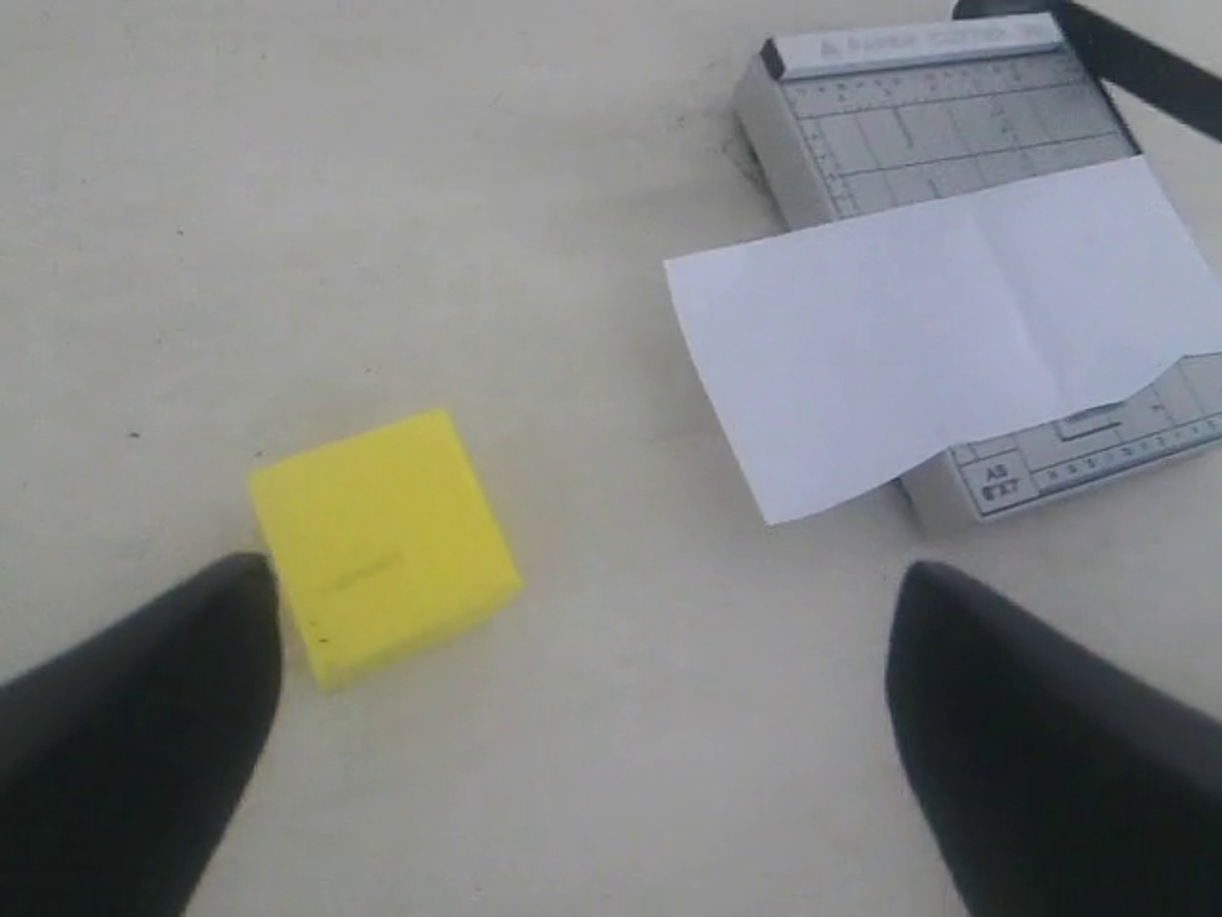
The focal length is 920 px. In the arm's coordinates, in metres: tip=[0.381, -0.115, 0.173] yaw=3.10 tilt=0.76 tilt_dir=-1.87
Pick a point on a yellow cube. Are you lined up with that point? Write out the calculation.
Yellow cube: pixel (392, 558)
Where the gripper would land if lowered vertically: (430, 717)
Error right in the image ≈ -0.021 m
Error up in the image ≈ 0.038 m
Image right, in the arm's axes = (cos(yaw), sin(yaw)) = (cos(3.10), sin(3.10)) = (-0.999, 0.042)
Image up, in the arm's axes = (-sin(yaw), cos(yaw)) = (-0.042, -0.999)
Move = error right × image right + error up × image up = -0.021 × (-0.999, 0.042) + 0.038 × (-0.042, -0.999) = (0.019, -0.039) m
New position = tip + move = (0.381, -0.115) + (0.019, -0.039) = (0.400, -0.154) m
Length of the move = √(0.019² + (-0.039)²) = 0.043 m
Lined up (within 0.02 m)? 0.043 ≥ 0.02, so no
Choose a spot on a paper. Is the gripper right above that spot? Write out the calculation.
Paper: pixel (863, 344)
Where the gripper would land if lowered vertically: (430, 717)
Error right in the image ≈ 0.154 m
Error up in the image ≈ 0.143 m
Image right, in the arm's axes = (cos(yaw), sin(yaw)) = (cos(3.10), sin(3.10)) = (-0.999, 0.042)
Image up, in the arm's axes = (-sin(yaw), cos(yaw)) = (-0.042, -0.999)
Move = error right × image right + error up × image up = 0.154 × (-0.999, 0.042) + 0.143 × (-0.042, -0.999) = (-0.160, -0.136) m
New position = tip + move = (0.381, -0.115) + (-0.160, -0.136) = (0.221, -0.251) m
Length of the move = √((-0.160)² + (-0.136)²) = 0.210 m
Lined up (within 0.02 m)? 0.210 ≥ 0.02, so no
